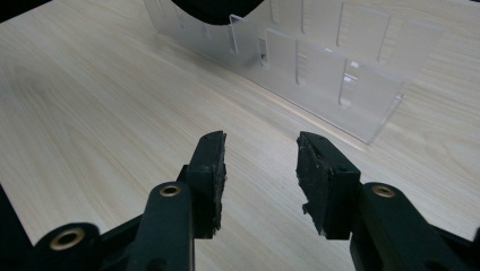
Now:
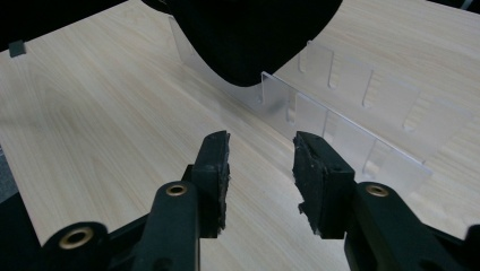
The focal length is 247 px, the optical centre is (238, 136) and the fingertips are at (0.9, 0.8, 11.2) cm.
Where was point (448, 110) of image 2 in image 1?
[418, 30]
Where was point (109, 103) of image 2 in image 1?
[82, 74]
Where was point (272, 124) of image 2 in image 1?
[249, 76]
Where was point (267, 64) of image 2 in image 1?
[236, 8]
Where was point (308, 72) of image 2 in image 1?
[281, 21]
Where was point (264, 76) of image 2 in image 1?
[233, 18]
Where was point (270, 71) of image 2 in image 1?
[240, 13]
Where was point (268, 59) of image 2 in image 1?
[239, 3]
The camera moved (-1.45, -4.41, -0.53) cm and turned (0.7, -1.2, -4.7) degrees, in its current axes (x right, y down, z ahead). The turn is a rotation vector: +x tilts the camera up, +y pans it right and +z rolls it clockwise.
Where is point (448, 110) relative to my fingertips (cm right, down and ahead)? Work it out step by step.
Same point in image 1: (418, 30)
Lens distortion: small
Without the rotation = (418, 30) rotated by (-0.7, 1.2, 4.7) degrees = (433, 47)
Shift in y = 47 - 110 = -63 px
Pixels from centre = 47 - 136 = -89 px
Depth = (focal length × move down - pixels from centre × move ahead) / shift = (247 × (-4.41) - (-89) × (-0.53)) / (-63) = (-1089.27 - 47.17) / (-63) = -1136.44 / (-63) = 18.0 cm
Right of the camera ≈ 15.5 cm
Down from the camera ≈ -1.9 cm
Offset = (right, down, depth) - fingertips = (15.5, -1.9, 18.0) - (0.9, 0.8, 11.2) = (14.6, -2.7, 6.8) cm
If I closed now, would that point be between the fingertips? no
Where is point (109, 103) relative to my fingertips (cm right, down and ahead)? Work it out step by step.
Same point in image 1: (82, 74)
Lens distortion: small
Without the rotation = (82, 74) rotated by (-0.7, 1.2, 4.7) degrees = (95, 66)
Shift in y = 66 - 103 = -37 px
Pixels from centre = 66 - 136 = -70 px
Depth = (focal length × move down - pixels from centre × move ahead) / shift = (247 × (-4.41) - (-70) × (-0.53)) / (-37) = (-1089.27 - 37.1) / (-37) = -1126.37 / (-37) = 30.4 cm
Right of the camera ≈ -16.1 cm
Down from the camera ≈ -4.1 cm
Offset = (right, down, depth) - fingertips = (-16.1, -4.1, 30.4) - (0.9, 0.8, 11.2) = (-17.0, -4.9, 19.2) cm
If I closed now, would that point be between the fingertips? no
